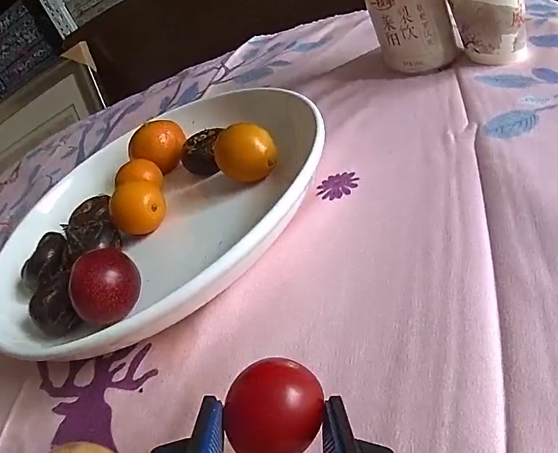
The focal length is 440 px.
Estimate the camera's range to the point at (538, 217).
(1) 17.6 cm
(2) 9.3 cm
1

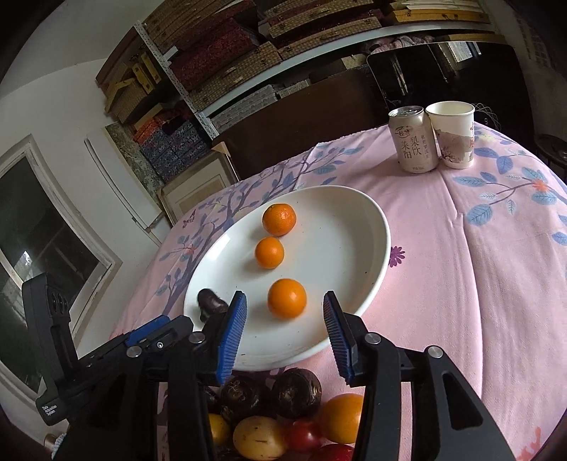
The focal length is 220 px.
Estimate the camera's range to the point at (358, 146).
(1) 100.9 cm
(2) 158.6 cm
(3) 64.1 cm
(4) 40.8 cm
4

